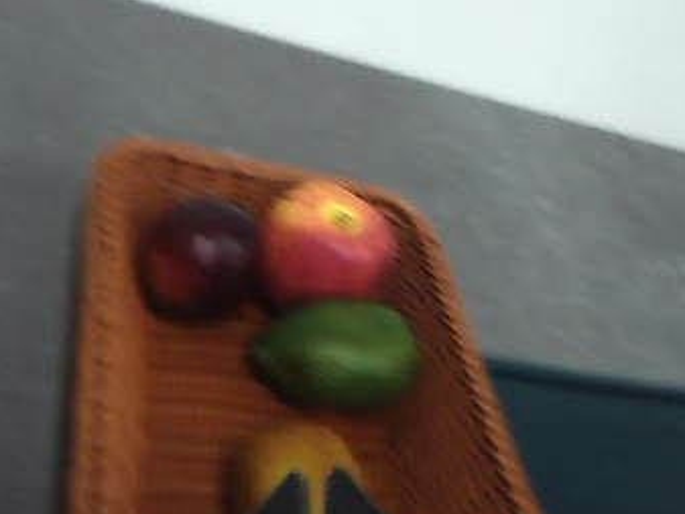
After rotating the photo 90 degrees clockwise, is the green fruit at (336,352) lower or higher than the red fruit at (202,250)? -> Lower.
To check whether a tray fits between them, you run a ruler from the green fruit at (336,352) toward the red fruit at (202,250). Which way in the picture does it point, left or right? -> Left.
